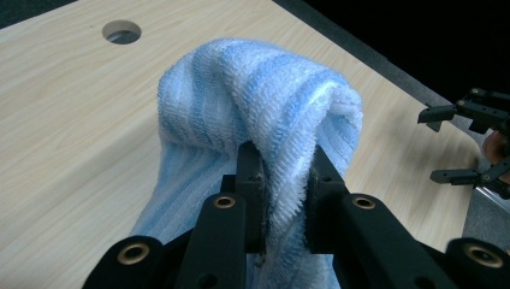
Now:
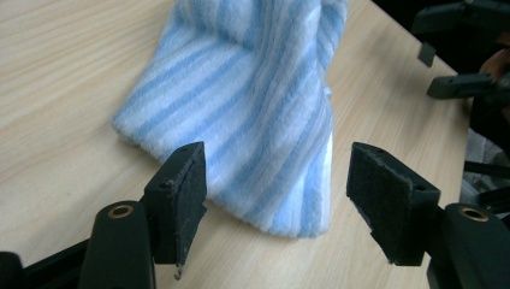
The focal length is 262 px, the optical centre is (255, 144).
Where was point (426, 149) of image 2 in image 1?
[435, 217]
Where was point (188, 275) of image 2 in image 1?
out of view
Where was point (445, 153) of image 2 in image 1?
[453, 219]
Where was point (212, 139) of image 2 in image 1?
hidden
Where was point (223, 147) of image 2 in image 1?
hidden
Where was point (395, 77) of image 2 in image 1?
[408, 153]
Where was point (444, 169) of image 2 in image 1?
[451, 233]
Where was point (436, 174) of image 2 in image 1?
[443, 238]
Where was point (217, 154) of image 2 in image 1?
hidden
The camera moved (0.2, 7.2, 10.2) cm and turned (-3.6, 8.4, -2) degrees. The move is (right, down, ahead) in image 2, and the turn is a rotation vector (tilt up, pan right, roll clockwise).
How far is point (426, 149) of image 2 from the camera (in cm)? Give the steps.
In image 1: (435, 217)
Lens distortion: small
With the camera's turn undone = (435, 217) rotated by (3.6, -8.4, 2) degrees = (379, 199)
Shift in y = 199 − 149 = 50 px
Pixels from centre = 199 − 144 = 55 px
Depth = (focal length × move down − pixels from centre × move ahead) ÷ shift = (262 × 7.2 − 55 × 10.2) ÷ 50 = (1886.4 − 561) ÷ 50 = 1325.4 ÷ 50 = 26.5 cm
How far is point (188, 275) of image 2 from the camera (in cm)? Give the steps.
In image 1: out of view, so can't triangulate
Depth ≈ 13.9 cm
